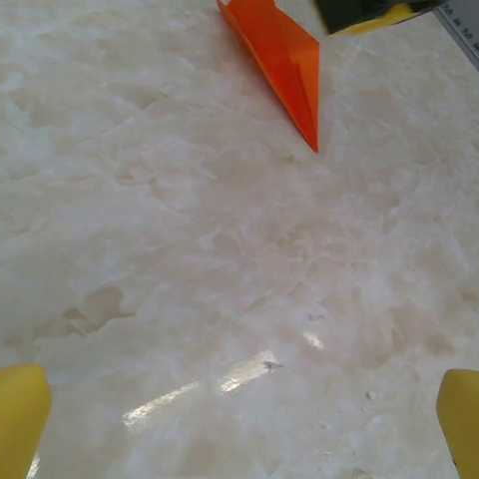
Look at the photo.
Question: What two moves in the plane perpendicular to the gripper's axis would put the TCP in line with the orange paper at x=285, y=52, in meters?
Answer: 0.04 m right, then 0.07 m up

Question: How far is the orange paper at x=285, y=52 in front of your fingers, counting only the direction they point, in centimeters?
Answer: 38 cm

